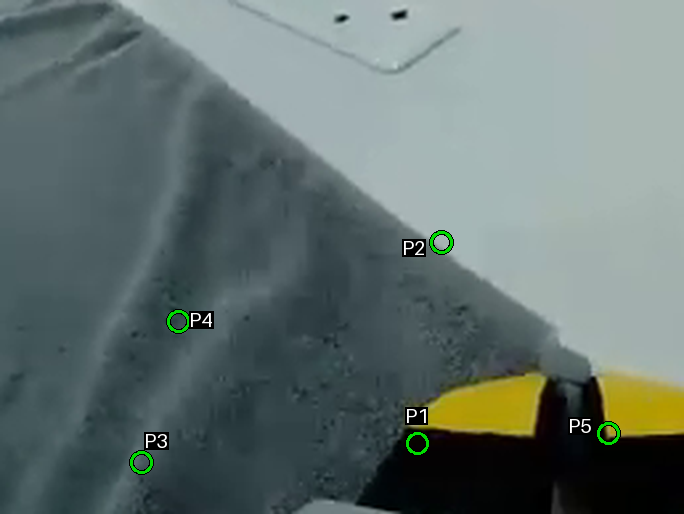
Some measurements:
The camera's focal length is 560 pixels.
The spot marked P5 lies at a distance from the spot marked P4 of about 16 centimetres.
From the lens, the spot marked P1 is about 9 centimetres away.
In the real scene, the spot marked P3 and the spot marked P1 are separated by 12 centimetres, point to point.
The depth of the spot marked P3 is 18 centimetres.
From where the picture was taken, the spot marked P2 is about 20 centimetres away.
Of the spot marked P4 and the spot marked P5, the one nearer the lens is the spot marked P5.
